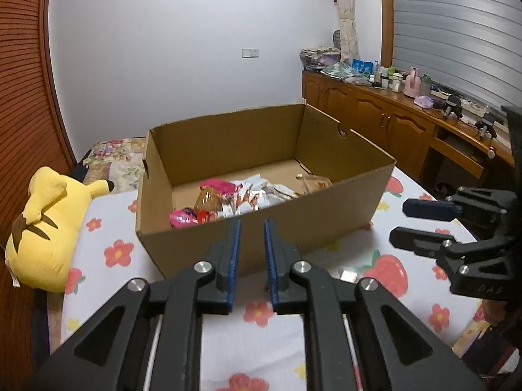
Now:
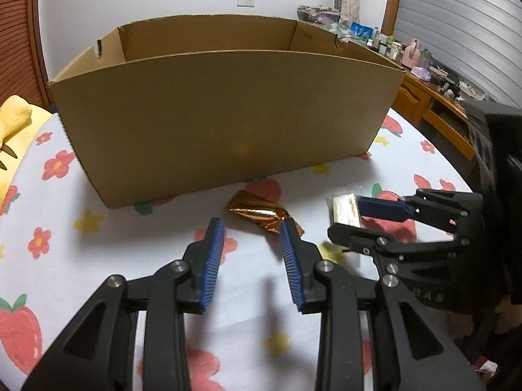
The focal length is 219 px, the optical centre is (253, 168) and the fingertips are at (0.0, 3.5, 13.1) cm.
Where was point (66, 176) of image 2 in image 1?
[130, 265]
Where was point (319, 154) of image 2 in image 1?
[329, 236]
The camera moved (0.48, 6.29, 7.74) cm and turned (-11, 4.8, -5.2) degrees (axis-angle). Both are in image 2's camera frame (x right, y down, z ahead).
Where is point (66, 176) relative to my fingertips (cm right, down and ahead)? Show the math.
In image 1: (130, 265)
Lens distortion: too large to triangulate
Estimated depth ≈ 17.8 cm
Right of the camera ≈ -21.1 cm
Down from the camera ≈ 0.9 cm
From the fingertips = (right, down, depth) - fingertips = (-21.1, 0.9, 17.8) - (0.0, 3.5, 13.1) = (-21.1, -2.6, 4.7) cm
Between the fingers? no
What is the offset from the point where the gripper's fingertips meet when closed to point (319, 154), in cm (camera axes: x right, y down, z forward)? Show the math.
In image 1: (329, 236)
Lens distortion: too large to triangulate
Estimated depth ≈ 21.8 cm
Right of the camera = (x - centre x) × depth / focal length = (319 - 253) × 21.8 / 219 = 6.6 cm
Down from the camera = (y - centre y) × depth / focal length = (154 - 168) × 21.8 / 219 = -1.4 cm
From the fingertips = (right, down, depth) - fingertips = (6.6, -1.4, 21.8) - (0.0, 3.5, 13.1) = (6.6, -4.9, 8.7) cm
Between the fingers? no
